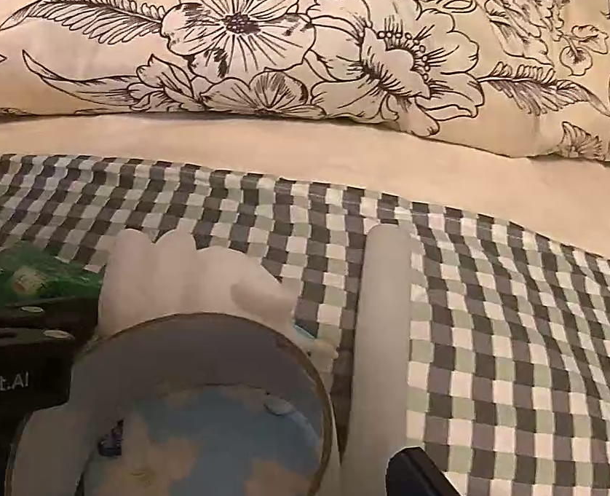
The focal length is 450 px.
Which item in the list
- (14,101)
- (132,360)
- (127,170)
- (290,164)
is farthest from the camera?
(14,101)

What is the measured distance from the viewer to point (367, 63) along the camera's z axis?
0.985 feet

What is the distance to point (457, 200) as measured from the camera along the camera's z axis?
27.2cm

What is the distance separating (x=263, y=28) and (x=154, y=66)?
8.0 cm

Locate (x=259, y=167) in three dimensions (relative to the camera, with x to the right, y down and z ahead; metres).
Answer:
(-0.027, -0.050, 0.273)

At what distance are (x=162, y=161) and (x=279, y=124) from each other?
0.103 meters

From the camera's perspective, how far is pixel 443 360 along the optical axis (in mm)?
170

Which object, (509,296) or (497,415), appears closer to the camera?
(497,415)

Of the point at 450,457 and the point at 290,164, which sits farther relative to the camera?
the point at 290,164

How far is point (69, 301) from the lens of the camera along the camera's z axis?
5.49 inches

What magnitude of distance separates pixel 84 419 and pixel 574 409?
0.617 ft

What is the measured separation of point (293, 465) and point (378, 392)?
0.158 ft

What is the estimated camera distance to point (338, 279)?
199 mm

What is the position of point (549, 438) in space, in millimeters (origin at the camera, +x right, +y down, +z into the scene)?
(101, 68, 148)

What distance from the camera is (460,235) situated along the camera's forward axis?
0.230m

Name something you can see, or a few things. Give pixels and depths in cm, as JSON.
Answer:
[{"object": "checked cloth", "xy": [567, 411], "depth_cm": 15.7}, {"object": "white tube", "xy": [378, 375], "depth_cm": 15.9}]

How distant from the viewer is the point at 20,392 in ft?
0.289

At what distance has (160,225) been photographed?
22.1 centimetres
